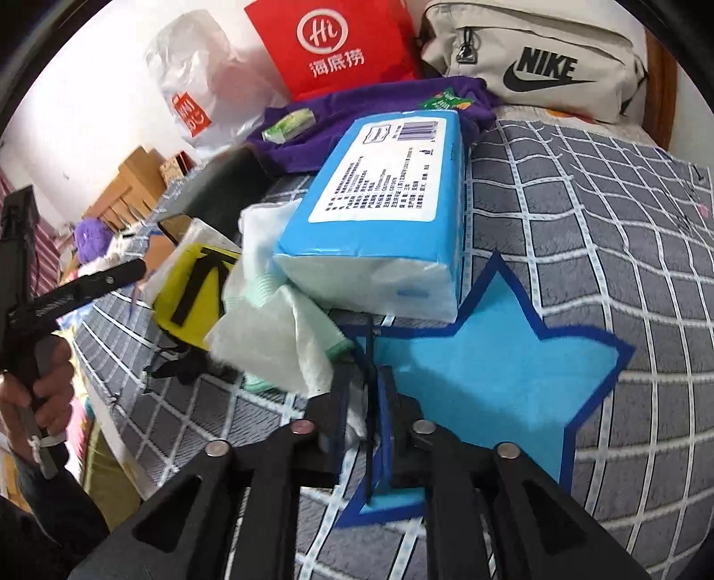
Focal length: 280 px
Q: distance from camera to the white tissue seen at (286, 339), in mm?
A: Approximately 129 millimeters
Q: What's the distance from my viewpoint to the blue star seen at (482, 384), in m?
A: Approximately 0.119 meters
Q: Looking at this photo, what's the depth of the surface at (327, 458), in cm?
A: Approximately 6.9 centimeters
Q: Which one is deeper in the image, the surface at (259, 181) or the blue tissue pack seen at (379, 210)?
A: The surface at (259, 181)
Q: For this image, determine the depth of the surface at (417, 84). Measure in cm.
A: Approximately 30.4 centimeters
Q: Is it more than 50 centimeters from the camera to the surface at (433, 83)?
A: No
